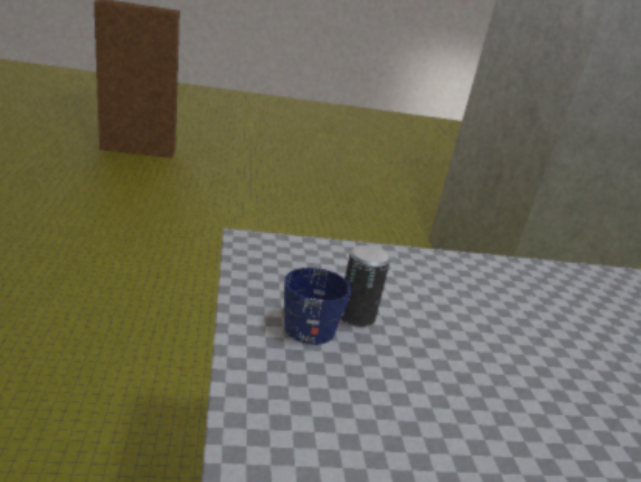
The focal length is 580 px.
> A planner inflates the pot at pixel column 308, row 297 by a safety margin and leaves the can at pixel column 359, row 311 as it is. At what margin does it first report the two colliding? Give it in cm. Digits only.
1.2
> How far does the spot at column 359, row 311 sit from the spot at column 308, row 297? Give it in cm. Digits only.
8.7
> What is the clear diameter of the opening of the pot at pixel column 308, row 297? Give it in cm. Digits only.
9.7
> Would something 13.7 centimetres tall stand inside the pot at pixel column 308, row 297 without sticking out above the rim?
No
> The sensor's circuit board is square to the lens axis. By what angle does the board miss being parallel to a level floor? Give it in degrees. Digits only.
65
